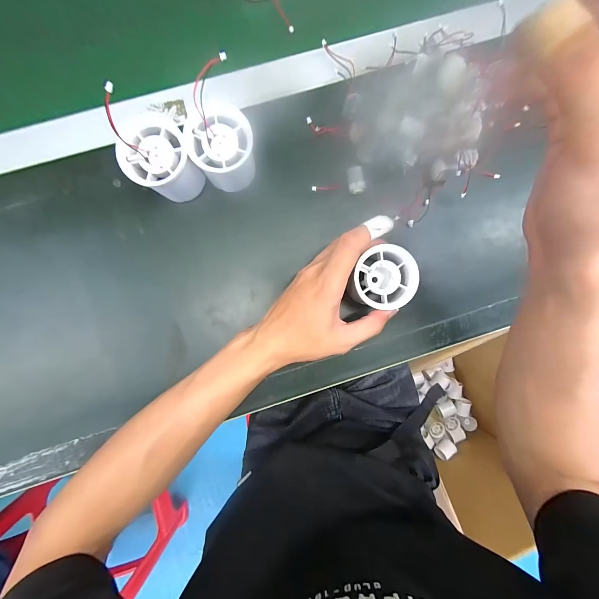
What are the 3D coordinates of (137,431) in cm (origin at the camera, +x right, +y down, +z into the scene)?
(-14.1, 11.4, 23.1)

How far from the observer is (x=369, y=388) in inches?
16.68

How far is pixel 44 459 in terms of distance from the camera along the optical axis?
0.866 ft

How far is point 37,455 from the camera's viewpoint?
0.26 meters

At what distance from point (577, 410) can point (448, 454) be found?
3.052 ft

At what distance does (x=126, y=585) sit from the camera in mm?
694

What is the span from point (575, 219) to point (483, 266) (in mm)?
168

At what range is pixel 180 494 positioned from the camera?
102.7cm

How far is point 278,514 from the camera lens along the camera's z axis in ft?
0.98

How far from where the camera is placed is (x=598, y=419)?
0.691ft

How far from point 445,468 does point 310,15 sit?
1.33 meters

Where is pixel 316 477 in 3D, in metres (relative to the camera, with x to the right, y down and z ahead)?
(0.022, 0.226, 0.338)

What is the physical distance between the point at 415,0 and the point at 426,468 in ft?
2.65

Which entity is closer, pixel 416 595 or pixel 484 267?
pixel 416 595

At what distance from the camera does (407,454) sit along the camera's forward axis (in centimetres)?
37.6

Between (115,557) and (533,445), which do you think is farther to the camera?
(115,557)

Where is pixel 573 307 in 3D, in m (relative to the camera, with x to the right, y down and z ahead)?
(0.164, 0.005, 0.159)

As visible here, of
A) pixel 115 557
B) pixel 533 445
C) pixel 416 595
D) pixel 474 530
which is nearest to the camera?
pixel 416 595

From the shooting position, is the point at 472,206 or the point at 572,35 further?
the point at 472,206

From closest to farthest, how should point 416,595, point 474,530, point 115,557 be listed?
point 416,595 → point 474,530 → point 115,557

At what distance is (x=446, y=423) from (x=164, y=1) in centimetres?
191.8

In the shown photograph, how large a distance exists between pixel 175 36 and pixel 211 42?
0.479 ft

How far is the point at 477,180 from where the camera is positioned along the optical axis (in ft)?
0.85
